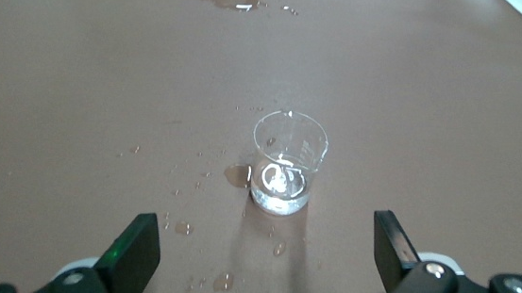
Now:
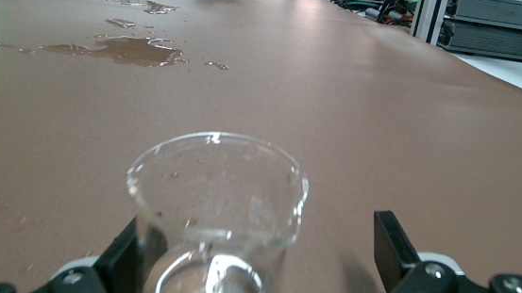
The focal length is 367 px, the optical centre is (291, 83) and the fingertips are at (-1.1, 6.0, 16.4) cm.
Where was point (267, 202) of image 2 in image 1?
[311, 145]
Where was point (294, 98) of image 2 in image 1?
[347, 49]
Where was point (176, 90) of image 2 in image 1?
[260, 38]
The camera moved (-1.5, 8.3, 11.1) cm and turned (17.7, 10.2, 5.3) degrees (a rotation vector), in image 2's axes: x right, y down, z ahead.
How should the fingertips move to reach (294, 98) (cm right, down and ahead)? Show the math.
Match in image 1: (347, 49)
Lens distortion: small
Corrected for the turn = (347, 49) rotated by (-17.7, -10.2, -5.3) degrees = (283, 162)
Disparity in y = 162 - 98 = 64 px
Pixels from centre = 162 - 83 = 79 px
Depth = (focal length · move down - pixels from centre · move ahead) / disparity = (367 · 8.3 - 79 · 11.1) / 64 = (3046.1 - 876.9) / 64 = 2169.2 / 64 = 33.9 cm
Right of the camera = (x - centre x) · depth / focal length = (294 - 291) · 33.9 / 367 = 0.3 cm
Down from the camera = (y - centre y) · depth / focal length = (98 - 83) · 33.9 / 367 = 1.4 cm
From the fingertips = (right, down, depth) - fingertips = (0.3, 1.4, 33.9) - (-1.1, 6.0, 16.4) = (1.4, -4.6, 17.5) cm
Is that point where the fingertips would close? no
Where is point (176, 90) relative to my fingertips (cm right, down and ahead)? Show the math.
Match in image 1: (260, 38)
Lens distortion: small
Corrected for the turn = (260, 38) rotated by (-17.7, -10.2, -5.3) degrees = (192, 159)
Disparity in y = 159 - 90 = 69 px
Pixels from centre = 159 - 83 = 76 px
Depth = (focal length · move down - pixels from centre · move ahead) / disparity = (367 · 8.3 - 76 · 11.1) / 69 = (3046.1 - 843.6) / 69 = 2202.5 / 69 = 31.9 cm
Right of the camera = (x - centre x) · depth / focal length = (176 - 291) · 31.9 / 367 = -10.0 cm
Down from the camera = (y - centre y) · depth / focal length = (90 - 83) · 31.9 / 367 = 0.6 cm
From the fingertips = (right, down, depth) - fingertips = (-10.0, 0.6, 31.9) - (-1.1, 6.0, 16.4) = (-8.9, -5.4, 15.5) cm
Is that point where the fingertips would close? no
